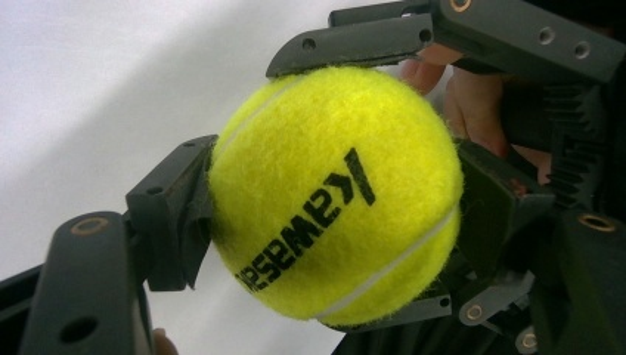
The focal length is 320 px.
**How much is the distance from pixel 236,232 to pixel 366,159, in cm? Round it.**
About 3cm

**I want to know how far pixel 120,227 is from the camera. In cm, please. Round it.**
About 7cm

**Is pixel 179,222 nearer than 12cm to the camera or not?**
Yes

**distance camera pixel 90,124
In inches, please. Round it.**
About 5in

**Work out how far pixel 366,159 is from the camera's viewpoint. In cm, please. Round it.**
About 6cm

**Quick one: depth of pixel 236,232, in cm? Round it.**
About 7cm

